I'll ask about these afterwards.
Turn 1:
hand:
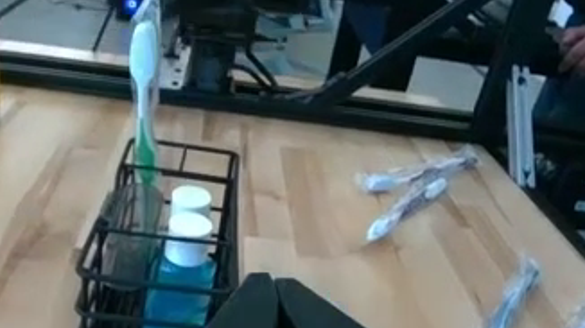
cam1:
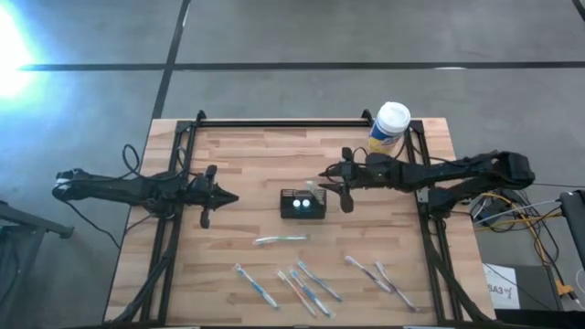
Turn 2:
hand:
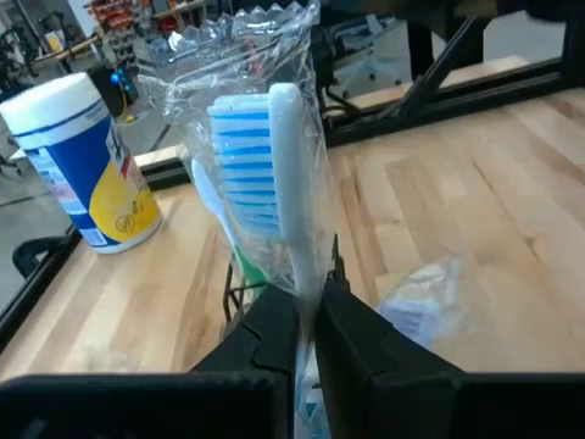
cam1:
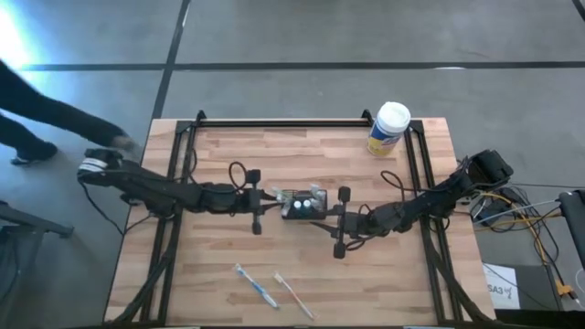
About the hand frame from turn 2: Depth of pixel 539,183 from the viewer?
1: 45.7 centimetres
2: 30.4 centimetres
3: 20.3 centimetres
1

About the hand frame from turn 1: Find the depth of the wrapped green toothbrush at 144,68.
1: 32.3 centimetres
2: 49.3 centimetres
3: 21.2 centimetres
1

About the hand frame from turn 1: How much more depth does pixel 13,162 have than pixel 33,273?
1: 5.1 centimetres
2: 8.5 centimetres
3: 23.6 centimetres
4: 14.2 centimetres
4

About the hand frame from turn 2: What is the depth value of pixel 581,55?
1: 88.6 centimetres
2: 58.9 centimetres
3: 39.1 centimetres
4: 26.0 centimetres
2

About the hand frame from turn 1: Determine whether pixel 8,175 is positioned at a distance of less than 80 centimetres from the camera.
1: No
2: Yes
2

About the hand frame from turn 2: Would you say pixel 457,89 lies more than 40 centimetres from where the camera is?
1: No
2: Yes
2

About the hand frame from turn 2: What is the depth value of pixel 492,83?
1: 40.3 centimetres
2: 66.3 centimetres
2

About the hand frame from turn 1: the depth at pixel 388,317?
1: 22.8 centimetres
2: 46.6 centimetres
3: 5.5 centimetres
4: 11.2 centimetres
2

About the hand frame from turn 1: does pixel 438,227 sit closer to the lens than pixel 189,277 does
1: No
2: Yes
1

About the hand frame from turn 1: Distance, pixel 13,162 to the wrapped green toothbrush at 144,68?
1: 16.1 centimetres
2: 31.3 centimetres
2

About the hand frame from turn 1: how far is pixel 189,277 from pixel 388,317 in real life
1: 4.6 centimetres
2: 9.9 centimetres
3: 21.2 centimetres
3

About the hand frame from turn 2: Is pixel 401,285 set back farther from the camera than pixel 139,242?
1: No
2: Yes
1

